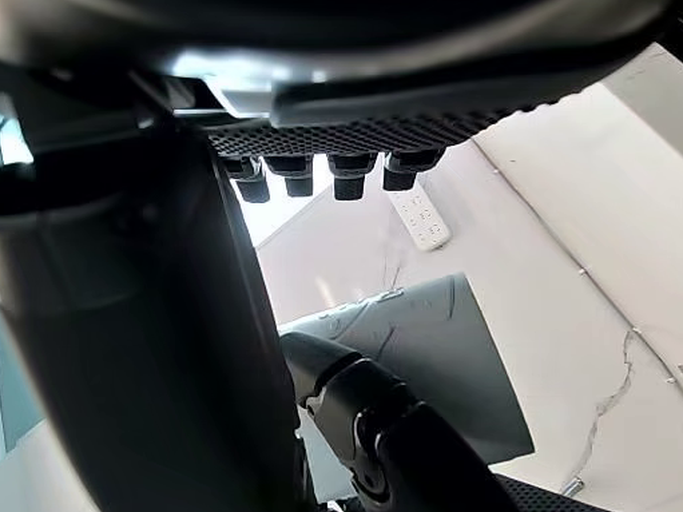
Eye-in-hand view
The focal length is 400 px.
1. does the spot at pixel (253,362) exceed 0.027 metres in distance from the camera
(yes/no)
Yes.
